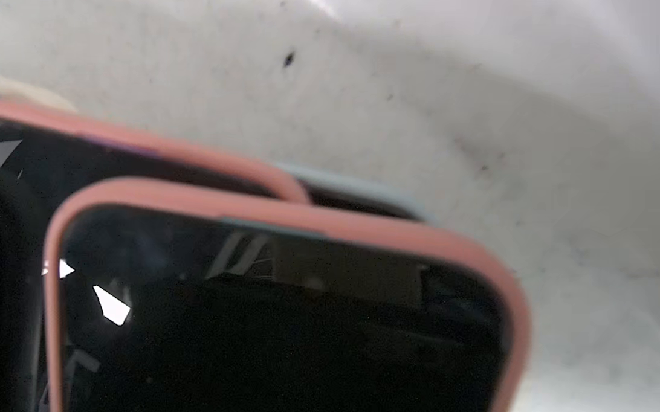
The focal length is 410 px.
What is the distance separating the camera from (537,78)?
0.10m

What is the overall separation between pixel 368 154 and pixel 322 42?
0.03 metres

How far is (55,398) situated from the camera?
66 mm

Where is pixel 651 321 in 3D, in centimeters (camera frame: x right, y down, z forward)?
(7.1, 2.5, 10.8)

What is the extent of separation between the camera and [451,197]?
10.4 cm

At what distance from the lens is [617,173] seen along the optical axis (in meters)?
0.10

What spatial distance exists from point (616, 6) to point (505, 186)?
3.5cm

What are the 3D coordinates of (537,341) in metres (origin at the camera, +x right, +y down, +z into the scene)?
(0.050, 0.033, 0.113)

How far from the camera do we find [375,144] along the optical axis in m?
0.10

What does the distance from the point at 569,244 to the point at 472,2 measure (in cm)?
5.4

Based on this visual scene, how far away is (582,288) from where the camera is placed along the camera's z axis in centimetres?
10.8

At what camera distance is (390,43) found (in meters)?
0.10

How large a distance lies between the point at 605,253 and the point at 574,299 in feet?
0.04

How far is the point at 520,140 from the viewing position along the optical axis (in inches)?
3.91

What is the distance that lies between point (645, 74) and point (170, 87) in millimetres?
101

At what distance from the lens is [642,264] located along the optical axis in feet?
0.34

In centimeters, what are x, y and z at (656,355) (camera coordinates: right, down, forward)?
(7.4, 3.3, 11.0)

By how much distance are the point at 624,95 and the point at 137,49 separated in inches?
4.21
